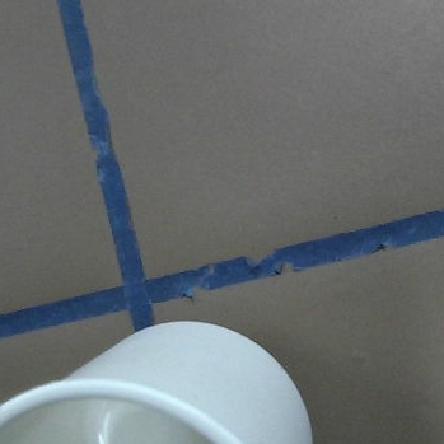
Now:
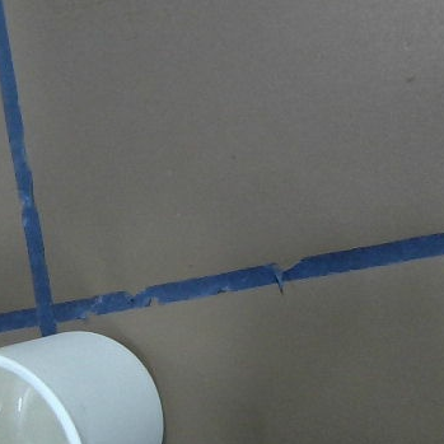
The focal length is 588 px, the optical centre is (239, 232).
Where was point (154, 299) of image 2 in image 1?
[287, 264]
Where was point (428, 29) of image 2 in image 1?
out of view
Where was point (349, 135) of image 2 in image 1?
out of view
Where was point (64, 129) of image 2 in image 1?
[149, 50]
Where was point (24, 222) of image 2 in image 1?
[101, 175]
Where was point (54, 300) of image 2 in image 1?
[147, 275]
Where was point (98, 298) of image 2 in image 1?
[209, 268]
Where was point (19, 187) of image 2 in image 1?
[91, 131]
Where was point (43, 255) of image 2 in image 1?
[129, 216]
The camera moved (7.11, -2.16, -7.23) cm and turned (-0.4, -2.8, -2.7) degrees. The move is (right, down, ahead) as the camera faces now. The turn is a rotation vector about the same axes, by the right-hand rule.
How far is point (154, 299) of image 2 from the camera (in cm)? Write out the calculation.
In image 1: (287, 264)
Lens distortion: small
Corrected for the turn = (287, 264) rotated by (0.4, 2.8, 2.7) degrees = (315, 263)
Shift in x = 315 - 154 = 161 px
Pixels from centre = 315 - 239 = 76 px
Depth = (focal length * move right - pixels from centre * move ahead) / shift = (588 * 7.11 - 76 * (-7.23)) / 161 = (4180.68 - (-549.48)) / 161 = 4730.16 / 161 = 29.4 cm
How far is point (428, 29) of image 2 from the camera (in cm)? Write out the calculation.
In image 1: out of view, so can't triangulate
Depth by eye: about 26.5 cm
